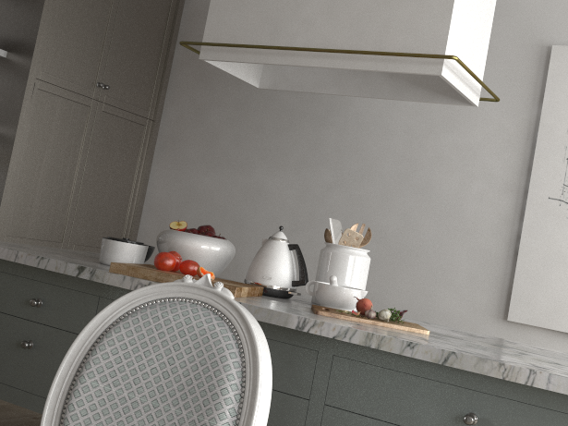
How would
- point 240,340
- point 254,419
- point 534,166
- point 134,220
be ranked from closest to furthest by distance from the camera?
1. point 254,419
2. point 240,340
3. point 534,166
4. point 134,220

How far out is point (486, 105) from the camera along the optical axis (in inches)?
157

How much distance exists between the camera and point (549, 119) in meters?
3.78

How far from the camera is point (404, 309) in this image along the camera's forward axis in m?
4.06

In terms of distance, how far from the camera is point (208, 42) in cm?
279

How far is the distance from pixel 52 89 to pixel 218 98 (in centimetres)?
98

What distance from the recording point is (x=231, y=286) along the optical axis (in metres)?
2.38

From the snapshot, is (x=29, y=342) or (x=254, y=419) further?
(x=29, y=342)

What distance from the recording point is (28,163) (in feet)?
13.7

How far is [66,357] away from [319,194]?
10.4 ft

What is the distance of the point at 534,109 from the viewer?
12.7ft

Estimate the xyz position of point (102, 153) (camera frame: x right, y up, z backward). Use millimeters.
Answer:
(-1012, 332, -4613)

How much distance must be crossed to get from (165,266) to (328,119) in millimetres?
2100

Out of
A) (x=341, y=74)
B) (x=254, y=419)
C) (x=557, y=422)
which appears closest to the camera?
(x=254, y=419)

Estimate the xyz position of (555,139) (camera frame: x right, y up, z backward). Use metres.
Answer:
(1.26, 0.34, -3.76)

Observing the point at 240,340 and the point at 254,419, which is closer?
the point at 254,419

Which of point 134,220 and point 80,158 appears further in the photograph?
point 134,220

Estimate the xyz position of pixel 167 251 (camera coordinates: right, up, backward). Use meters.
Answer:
(-0.36, -0.12, -2.54)

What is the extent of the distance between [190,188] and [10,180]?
1083 millimetres

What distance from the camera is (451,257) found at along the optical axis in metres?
3.98

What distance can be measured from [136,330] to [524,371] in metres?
1.01

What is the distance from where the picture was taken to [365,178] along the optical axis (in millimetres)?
4252

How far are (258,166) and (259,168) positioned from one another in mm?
17
